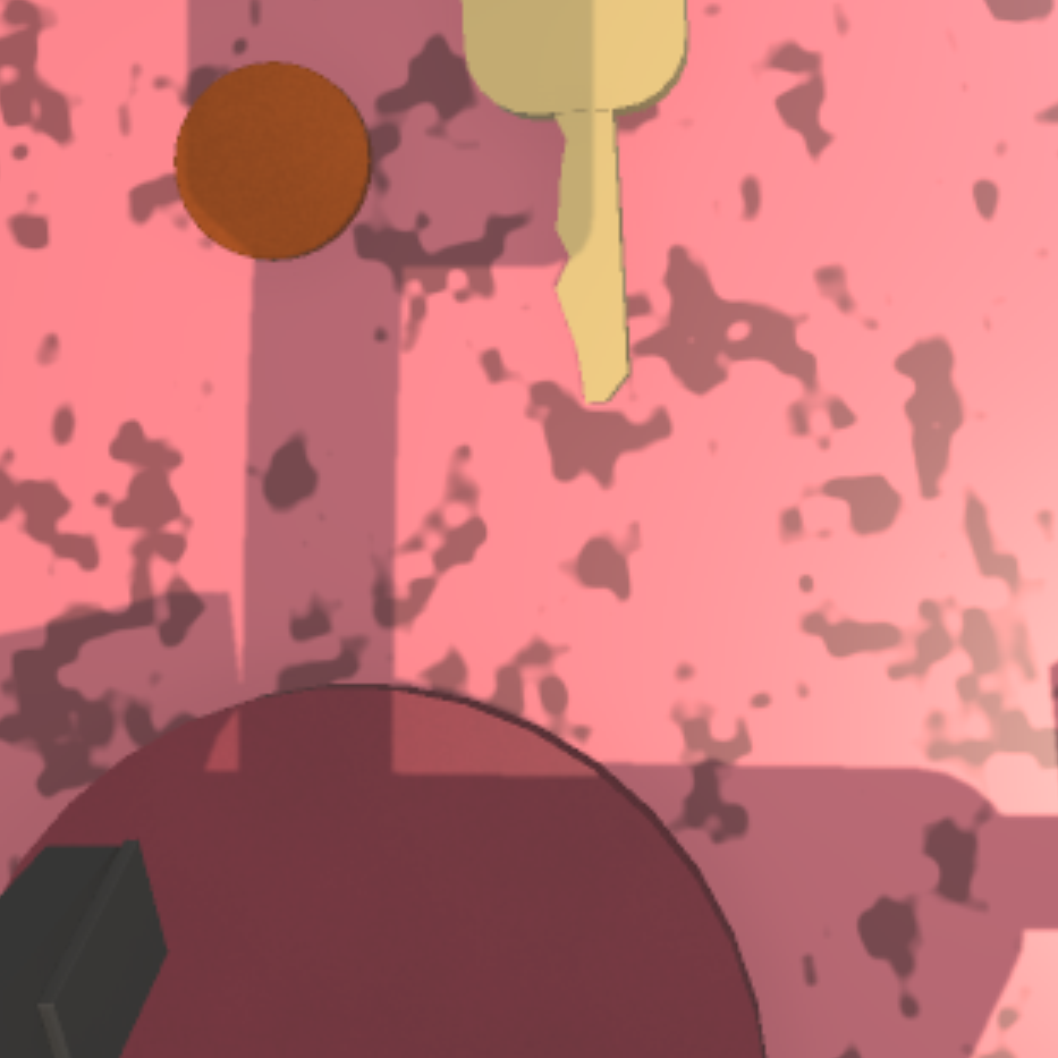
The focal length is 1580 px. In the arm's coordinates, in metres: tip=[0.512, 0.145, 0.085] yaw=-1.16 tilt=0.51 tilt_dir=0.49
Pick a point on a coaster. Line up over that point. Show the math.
Coaster: at (409, 1056)
Going straight down, the gripper lands at: (826, 752)
Error right in the image: about -0.047 m
Error up in the image: about -0.033 m
Image right, in the arm's axes = (cos(yaw), sin(yaw)) = (cos(-1.16), sin(-1.16)) = (0.399, -0.917)
Image up, in the arm's axes = (-sin(yaw), cos(yaw)) = (0.917, 0.399)
Move = error right * image right + error up * image up = -0.047 * (0.399, -0.917) + (-0.033) * (0.917, 0.399) = (-0.049, 0.030) m
Goal = tip + move = (0.512, 0.145) + (-0.049, 0.030) = (0.463, 0.175) m
Distance to move = sqrt((-0.049)^2 + 0.030^2) = 0.057 m
Lined up to begin with (within 0.02 m)? 0.057 >= 0.02, so no
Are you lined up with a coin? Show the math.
Coin: at (273, 161)
Going straight down, the gripper lands at: (826, 752)
Error right in the image: about -0.063 m
Error up in the image: about 0.068 m
Image right, in the arm's axes = (cos(yaw), sin(yaw)) = (cos(-1.16), sin(-1.16)) = (0.399, -0.917)
Image up, in the arm's axes = (-sin(yaw), cos(yaw)) = (0.917, 0.399)
Move = error right * image right + error up * image up = -0.063 * (0.399, -0.917) + 0.068 * (0.917, 0.399) = (0.037, 0.085) m
Goal = tip + move = (0.512, 0.145) + (0.037, 0.085) = (0.549, 0.230) m
Distance to move = sqrt(0.037^2 + 0.085^2) = 0.093 m
Lined up (within 0.02 m)? 0.093 >= 0.02, so no
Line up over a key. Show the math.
Key: at (580, 69)
Going straight down, the gripper lands at: (826, 752)
Error right in the image: about -0.026 m
Error up in the image: about 0.077 m
Image right, in the arm's axes = (cos(yaw), sin(yaw)) = (cos(-1.16), sin(-1.16)) = (0.399, -0.917)
Image up, in the arm's axes = (-sin(yaw), cos(yaw)) = (0.917, 0.399)
Move = error right * image right + error up * image up = -0.026 * (0.399, -0.917) + 0.077 * (0.917, 0.399) = (0.060, 0.055) m
Goal = tip + move = (0.512, 0.145) + (0.060, 0.055) = (0.572, 0.200) m
Distance to move = sqrt(0.060^2 + 0.055^2) = 0.081 m
Lined up to begin with (within 0.02 m)? 0.081 >= 0.02, so no
